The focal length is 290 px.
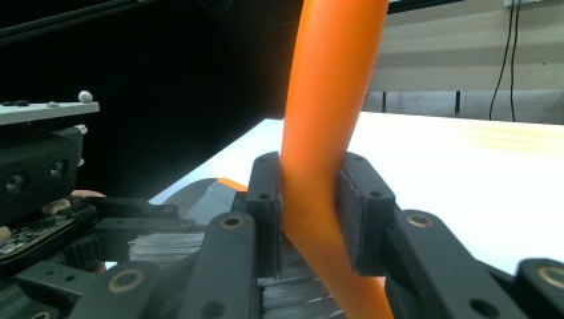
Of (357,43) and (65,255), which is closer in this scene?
(357,43)

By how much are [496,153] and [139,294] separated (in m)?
0.39

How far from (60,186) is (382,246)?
0.508ft

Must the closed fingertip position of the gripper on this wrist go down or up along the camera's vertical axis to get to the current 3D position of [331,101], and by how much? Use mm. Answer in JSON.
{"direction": "up", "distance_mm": 22}

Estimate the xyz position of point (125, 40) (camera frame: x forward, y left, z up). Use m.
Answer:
(1.051, 0.570, 0.433)

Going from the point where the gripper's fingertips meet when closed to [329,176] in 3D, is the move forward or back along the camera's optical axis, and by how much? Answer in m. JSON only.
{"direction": "back", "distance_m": 0.027}

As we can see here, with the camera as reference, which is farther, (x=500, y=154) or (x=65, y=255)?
(x=500, y=154)

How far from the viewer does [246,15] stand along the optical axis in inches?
52.17

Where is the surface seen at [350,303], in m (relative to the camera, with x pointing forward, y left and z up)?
(0.092, -0.022, -0.047)

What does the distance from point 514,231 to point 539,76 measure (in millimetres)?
1224

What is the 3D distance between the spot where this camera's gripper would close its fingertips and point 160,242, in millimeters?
77

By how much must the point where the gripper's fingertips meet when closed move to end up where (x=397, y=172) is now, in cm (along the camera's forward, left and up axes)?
(23.8, -13.1, -1.0)

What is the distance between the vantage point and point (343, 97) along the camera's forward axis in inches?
3.07

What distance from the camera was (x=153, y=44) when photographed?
112.3 cm

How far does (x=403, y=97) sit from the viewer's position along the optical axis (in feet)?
6.43

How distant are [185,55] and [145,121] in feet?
1.10

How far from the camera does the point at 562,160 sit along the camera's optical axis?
0.29 meters

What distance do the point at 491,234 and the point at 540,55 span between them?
3.986 ft

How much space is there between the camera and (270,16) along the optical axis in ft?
4.14

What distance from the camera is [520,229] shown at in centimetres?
24.2

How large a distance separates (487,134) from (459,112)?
1404 mm

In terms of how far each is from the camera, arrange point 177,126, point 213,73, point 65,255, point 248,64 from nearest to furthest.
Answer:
1. point 65,255
2. point 177,126
3. point 213,73
4. point 248,64

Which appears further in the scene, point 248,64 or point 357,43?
point 248,64

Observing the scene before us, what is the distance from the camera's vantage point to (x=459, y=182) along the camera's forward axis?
0.31m

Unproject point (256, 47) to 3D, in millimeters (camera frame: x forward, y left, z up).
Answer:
(1389, 122, 537)

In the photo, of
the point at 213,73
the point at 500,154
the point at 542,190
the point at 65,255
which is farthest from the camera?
the point at 213,73

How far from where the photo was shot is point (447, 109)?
165.2 centimetres
